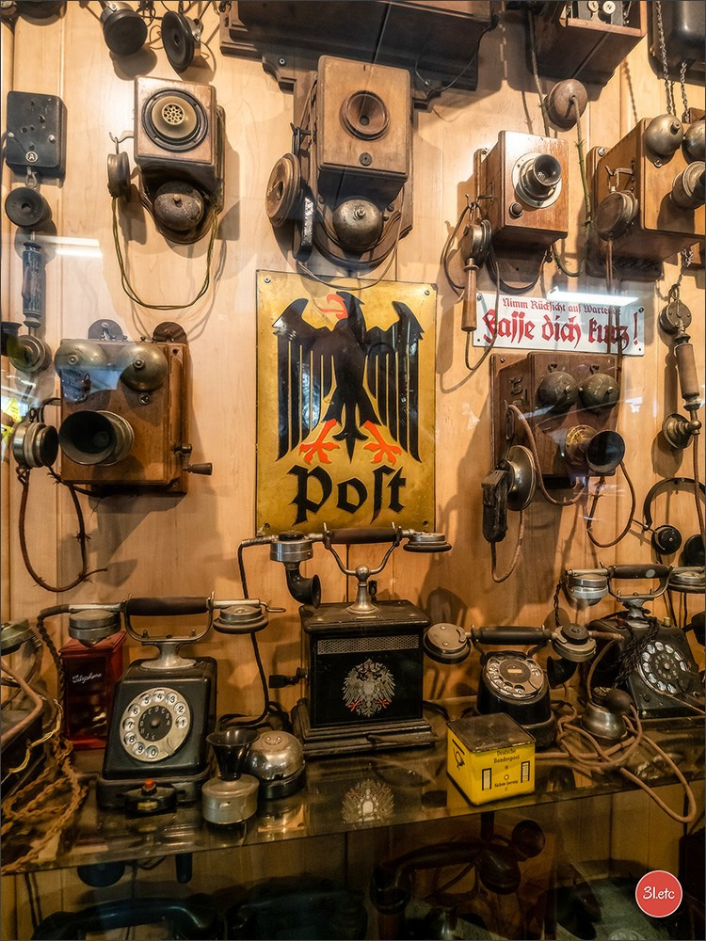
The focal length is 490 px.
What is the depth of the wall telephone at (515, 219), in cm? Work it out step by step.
Edge pixels: (521, 132), (520, 290)
Physical span across the line of sight ≈ 23.6 cm
Span in pixels = √((521 − 520)² + (290 − 132)²) = 158 px
Distance = focal length × physical span / span in pixels = 490 × 23.6 / 158 = 73.2 cm
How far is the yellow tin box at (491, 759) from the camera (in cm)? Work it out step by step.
Edge pixels: (489, 714), (489, 803)
Physical span across the line of sight ≈ 10.2 cm
Span in pixels = 803 − 714 = 89 px
Distance = focal length × physical span / span in pixels = 490 × 10.2 / 89 = 56.2 cm
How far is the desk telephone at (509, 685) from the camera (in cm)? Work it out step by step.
Edge pixels: (424, 653), (595, 653)
Physical span across the line of sight ≈ 24.0 cm
Span in pixels = 595 − 424 = 171 px
Distance = focal length × physical span / span in pixels = 490 × 24.0 / 171 = 68.8 cm
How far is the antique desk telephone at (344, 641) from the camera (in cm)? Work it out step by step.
Edge pixels: (344, 528), (344, 755)
Physical span across the line of sight ≈ 30.9 cm
Span in pixels = 755 − 528 = 227 px
Distance = focal length × physical span / span in pixels = 490 × 30.9 / 227 = 66.7 cm
